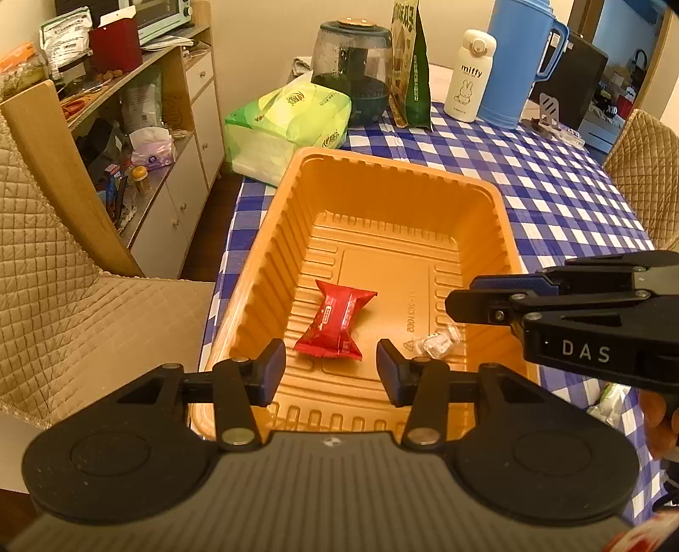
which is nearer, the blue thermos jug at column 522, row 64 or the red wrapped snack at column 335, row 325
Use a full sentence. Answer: Of the blue thermos jug at column 522, row 64 and the red wrapped snack at column 335, row 325, the camera is closer to the red wrapped snack.
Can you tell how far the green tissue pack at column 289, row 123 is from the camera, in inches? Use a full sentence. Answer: The z-distance from the camera to the green tissue pack at column 289, row 123 is 12 inches.
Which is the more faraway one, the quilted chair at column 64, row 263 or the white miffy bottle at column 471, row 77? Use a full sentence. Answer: Checking the quilted chair at column 64, row 263 against the white miffy bottle at column 471, row 77, the farther from the camera turns out to be the quilted chair.
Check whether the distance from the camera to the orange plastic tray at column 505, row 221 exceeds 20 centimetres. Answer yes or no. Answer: yes
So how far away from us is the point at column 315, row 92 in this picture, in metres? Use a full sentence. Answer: The distance between the lens and the point at column 315, row 92 is 0.35 metres.
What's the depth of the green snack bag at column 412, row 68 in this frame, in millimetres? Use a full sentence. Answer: The range from the camera to the green snack bag at column 412, row 68 is 397 millimetres.
